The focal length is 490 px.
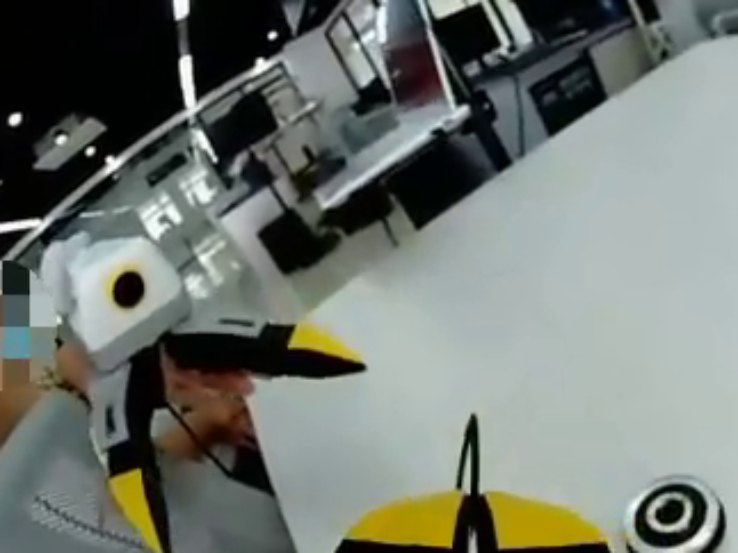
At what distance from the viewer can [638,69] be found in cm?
207.9

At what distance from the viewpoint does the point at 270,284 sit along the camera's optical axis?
4.104m

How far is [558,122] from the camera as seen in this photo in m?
2.088

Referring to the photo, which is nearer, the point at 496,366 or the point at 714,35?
the point at 496,366

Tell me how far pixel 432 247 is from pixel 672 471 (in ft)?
1.466

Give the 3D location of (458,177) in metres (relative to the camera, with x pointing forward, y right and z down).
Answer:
(2.457, 0.458, -0.519)

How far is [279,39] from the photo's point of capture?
16.375 ft

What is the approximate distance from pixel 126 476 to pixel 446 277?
37.7 cm

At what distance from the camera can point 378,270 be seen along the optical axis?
0.640 meters

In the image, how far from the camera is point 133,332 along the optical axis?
0.887ft

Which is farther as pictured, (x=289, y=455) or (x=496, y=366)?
(x=289, y=455)

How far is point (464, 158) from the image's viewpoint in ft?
7.881

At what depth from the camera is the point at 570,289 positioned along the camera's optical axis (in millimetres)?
359

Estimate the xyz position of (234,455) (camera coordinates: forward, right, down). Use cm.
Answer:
(85.4, -26.8, 33.6)

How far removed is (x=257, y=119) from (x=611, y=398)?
390.9 cm

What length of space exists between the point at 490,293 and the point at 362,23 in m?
5.256

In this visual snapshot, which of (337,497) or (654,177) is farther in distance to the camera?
(654,177)
